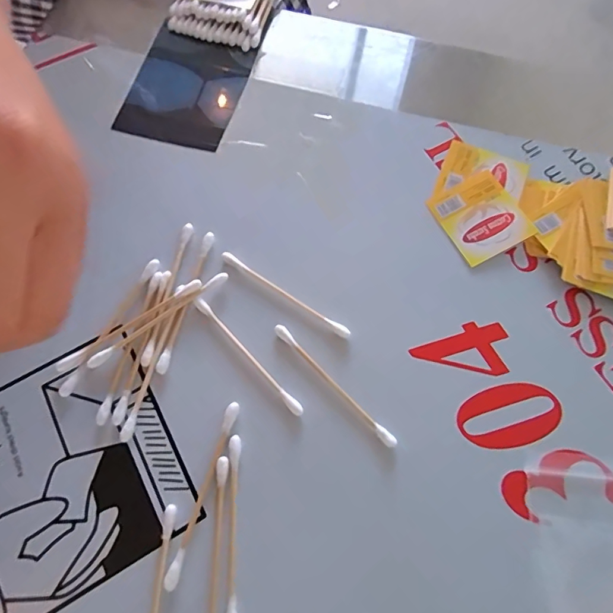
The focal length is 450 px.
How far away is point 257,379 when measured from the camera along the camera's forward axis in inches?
7.89

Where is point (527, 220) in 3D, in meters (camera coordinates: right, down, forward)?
(0.111, -0.043, 0.227)

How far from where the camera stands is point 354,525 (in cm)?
17.9

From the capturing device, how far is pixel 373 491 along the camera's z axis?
183 mm

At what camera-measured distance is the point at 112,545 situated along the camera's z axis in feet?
0.580

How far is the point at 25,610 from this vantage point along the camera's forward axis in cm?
16.8

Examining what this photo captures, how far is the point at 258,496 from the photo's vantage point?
18.4 cm

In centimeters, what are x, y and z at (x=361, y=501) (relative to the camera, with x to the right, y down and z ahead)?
(2.2, 7.9, 18.3)

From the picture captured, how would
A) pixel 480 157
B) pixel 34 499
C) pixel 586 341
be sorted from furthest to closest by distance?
1. pixel 480 157
2. pixel 586 341
3. pixel 34 499

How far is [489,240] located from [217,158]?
0.484 feet

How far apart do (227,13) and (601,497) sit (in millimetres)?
315

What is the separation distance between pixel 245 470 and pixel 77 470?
6.9 centimetres

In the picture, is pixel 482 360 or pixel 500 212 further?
pixel 500 212

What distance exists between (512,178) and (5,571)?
288 millimetres

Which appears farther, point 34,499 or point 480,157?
point 480,157

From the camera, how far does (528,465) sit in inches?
7.41

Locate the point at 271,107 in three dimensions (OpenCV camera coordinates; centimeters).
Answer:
(-2.0, -11.4, 25.8)

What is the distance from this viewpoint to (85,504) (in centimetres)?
18.2

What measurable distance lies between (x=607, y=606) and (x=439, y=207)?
0.180 meters

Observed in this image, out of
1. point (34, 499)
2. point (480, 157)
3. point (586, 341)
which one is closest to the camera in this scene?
point (34, 499)

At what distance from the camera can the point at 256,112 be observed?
255 millimetres

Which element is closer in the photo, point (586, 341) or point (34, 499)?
point (34, 499)

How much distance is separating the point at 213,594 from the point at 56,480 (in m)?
0.078
